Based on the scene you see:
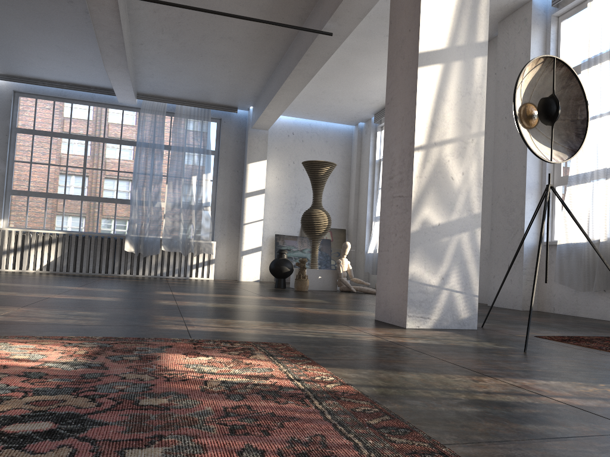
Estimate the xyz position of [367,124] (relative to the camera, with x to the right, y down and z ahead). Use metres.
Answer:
(0.95, -2.78, 12.65)

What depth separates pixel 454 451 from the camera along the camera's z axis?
1188mm

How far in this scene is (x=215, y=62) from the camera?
9460mm

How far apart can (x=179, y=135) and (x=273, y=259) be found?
3532 mm

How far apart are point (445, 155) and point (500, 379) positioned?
7.24 feet

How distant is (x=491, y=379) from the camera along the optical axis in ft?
6.72

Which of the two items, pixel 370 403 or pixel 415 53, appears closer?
pixel 370 403

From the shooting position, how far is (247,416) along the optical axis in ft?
4.44

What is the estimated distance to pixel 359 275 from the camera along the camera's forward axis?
12471mm

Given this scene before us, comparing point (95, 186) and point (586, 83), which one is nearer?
point (586, 83)

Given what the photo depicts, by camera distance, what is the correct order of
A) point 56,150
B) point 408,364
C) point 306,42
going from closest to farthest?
point 408,364 < point 306,42 < point 56,150

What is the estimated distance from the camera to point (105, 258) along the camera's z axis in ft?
36.4

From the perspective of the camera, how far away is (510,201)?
22.6ft

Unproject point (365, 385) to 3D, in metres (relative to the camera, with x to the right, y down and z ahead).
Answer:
(0.13, 0.51, 1.83)

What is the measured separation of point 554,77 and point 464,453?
3.10m

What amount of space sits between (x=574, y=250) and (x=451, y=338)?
3283mm

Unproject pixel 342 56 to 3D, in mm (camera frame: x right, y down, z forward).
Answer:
(246, -3093, 8896)

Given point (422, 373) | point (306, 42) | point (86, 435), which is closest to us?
point (86, 435)

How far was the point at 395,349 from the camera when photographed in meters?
2.71

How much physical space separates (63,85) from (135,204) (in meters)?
2.85

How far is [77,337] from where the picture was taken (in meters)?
2.40

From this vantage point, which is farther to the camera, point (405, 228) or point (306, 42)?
point (306, 42)

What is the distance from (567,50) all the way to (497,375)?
579cm
